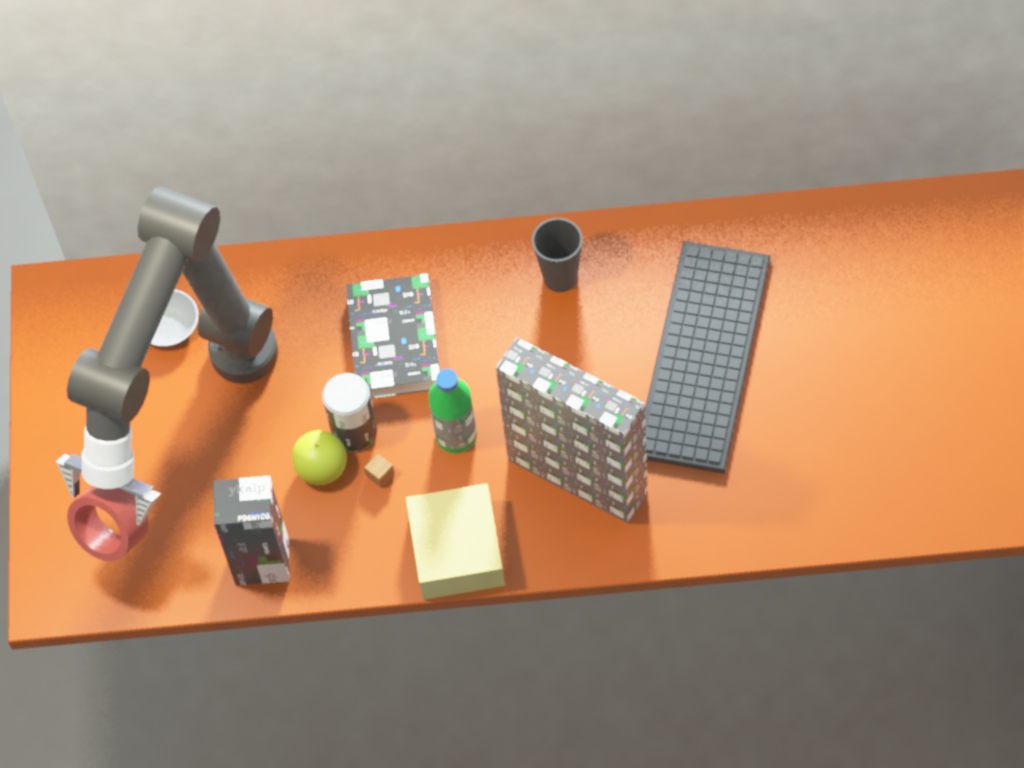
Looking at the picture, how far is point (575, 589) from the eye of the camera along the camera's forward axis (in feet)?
12.954

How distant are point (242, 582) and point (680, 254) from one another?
803mm

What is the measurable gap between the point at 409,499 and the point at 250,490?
9.86 inches

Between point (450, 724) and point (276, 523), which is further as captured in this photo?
point (450, 724)

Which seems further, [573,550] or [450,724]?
[450,724]

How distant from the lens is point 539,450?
395.0 centimetres

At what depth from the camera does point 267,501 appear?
12.512ft

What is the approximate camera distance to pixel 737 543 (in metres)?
3.965

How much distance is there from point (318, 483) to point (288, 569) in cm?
13.0

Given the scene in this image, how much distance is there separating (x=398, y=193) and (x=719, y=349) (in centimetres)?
81.6

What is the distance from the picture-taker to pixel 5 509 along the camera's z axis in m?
5.111

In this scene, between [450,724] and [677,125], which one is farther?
[450,724]

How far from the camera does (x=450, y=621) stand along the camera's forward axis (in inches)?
195.22

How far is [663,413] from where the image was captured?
4.051 metres

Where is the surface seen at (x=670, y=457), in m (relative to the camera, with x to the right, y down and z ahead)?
(0.223, 0.104, 4.018)

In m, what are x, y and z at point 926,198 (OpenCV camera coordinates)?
(0.612, -0.274, 4.209)

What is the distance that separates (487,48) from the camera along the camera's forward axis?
171.17 inches
